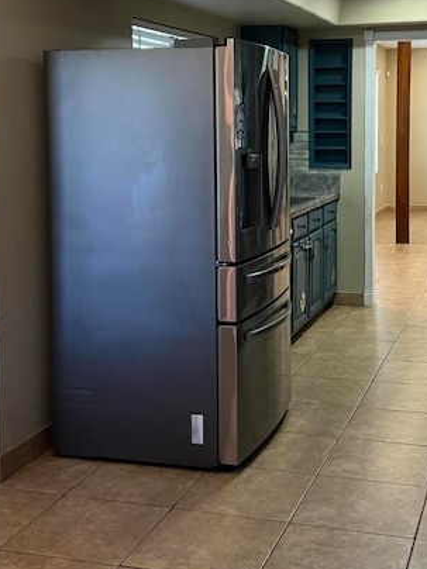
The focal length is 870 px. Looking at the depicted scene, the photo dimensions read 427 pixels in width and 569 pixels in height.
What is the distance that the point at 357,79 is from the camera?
6454 mm

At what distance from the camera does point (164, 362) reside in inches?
143

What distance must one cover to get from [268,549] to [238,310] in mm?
942

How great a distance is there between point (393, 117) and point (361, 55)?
20.4 ft

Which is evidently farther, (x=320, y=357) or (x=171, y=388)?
(x=320, y=357)

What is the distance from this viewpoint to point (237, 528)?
3.14 meters

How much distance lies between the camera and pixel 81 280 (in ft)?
12.1

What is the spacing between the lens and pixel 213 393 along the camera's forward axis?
3.58 meters

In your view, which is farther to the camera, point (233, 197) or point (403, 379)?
point (403, 379)

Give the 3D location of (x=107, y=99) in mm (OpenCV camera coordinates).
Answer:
(-432, -756, 3499)

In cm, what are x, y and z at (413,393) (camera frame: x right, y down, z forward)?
(105, 56, 457)

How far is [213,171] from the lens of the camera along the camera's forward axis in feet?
11.2

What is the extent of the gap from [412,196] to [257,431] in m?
9.59

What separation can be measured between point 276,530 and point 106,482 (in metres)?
0.79

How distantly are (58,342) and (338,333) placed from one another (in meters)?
2.56

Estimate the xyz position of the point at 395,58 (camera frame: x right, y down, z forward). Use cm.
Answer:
(260, -323, 1203)

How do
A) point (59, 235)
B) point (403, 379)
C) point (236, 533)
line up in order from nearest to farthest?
point (236, 533)
point (59, 235)
point (403, 379)

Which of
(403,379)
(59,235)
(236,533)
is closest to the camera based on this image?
(236,533)

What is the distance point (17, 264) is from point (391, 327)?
315 centimetres

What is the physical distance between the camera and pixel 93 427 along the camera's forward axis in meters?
3.77

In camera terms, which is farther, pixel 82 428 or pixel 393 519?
pixel 82 428

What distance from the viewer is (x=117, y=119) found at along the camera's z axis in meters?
3.50

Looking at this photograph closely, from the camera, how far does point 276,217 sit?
386 centimetres
